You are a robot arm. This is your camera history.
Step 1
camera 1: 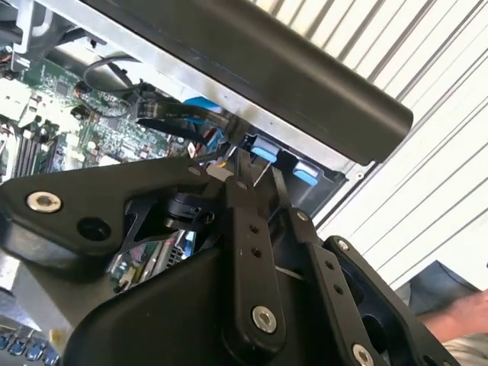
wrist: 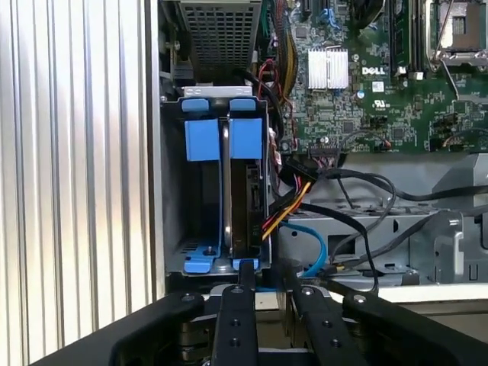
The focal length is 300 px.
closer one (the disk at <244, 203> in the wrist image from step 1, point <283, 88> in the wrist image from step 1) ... The disk at <244, 203> in the wrist image from step 1.
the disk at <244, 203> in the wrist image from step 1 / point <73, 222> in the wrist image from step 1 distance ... 258 mm.
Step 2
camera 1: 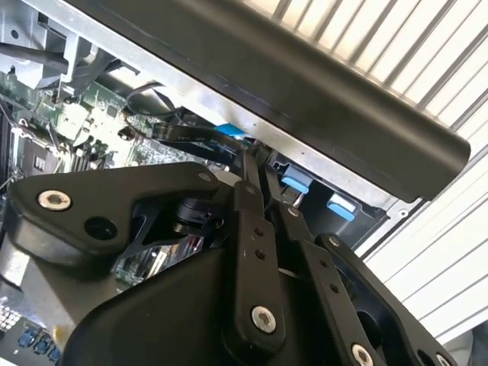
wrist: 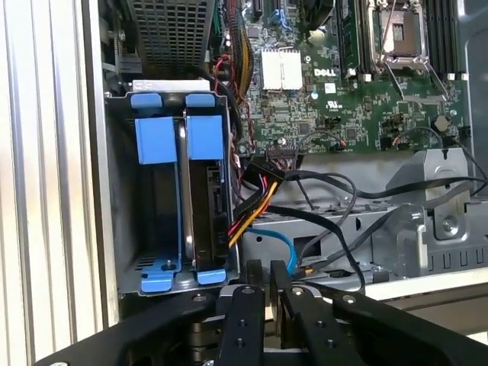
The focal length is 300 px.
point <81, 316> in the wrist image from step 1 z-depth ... 360 mm.
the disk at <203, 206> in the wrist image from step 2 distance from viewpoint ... 184 mm.
